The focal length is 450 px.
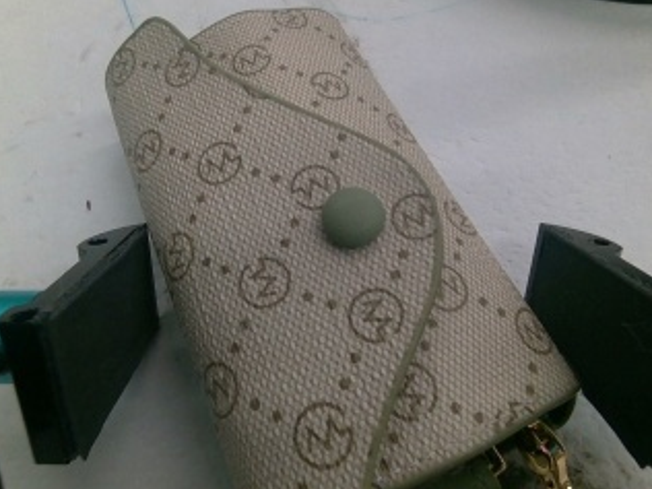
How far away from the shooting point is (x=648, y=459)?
65mm

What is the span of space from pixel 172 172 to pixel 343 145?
3.2 cm

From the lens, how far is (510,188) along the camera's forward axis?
0.118m

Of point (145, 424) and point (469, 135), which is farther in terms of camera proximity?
point (469, 135)

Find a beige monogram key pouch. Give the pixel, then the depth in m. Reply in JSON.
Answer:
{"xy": [316, 296], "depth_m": 0.070}

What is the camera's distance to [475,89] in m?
0.132

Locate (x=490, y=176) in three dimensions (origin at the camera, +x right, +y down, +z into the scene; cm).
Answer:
(4.2, -1.8, 11.9)

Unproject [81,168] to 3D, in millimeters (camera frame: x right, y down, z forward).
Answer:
(-64, -20, 114)

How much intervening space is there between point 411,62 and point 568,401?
0.334ft

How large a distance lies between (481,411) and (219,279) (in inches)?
1.78

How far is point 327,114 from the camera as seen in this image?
3.37 inches

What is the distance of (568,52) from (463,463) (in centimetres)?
12.9

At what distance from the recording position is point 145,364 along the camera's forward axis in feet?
0.309

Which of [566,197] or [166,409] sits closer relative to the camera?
[166,409]

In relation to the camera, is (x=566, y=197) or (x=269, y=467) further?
(x=566, y=197)

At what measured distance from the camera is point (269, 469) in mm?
63

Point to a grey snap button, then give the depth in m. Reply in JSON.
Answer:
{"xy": [353, 217], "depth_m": 0.070}

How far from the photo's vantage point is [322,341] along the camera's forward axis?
6.8 centimetres

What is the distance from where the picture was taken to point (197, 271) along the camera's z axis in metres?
0.075
